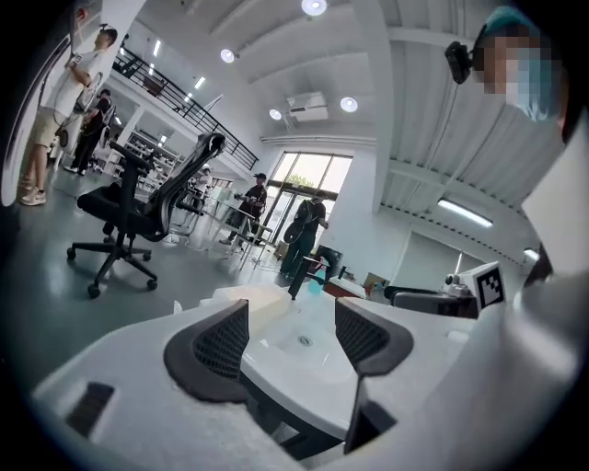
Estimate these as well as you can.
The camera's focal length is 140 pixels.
**Question:** Which one is farther, camera-wise: the pale bottle at (255,296) or pixel (232,159)?
**Answer:** pixel (232,159)

**Question:** The pale bottle at (255,296) to pixel (350,255), how far in feet? Digits only.
**Answer:** 13.1

**Question:** Which is closer to where the photo was taken from, pixel (350,255) or pixel (288,205)?
**Answer:** pixel (350,255)

**Question:** From where this photo was taken, how far away is pixel (337,241) in feet? Digits only.
**Answer:** 13.5

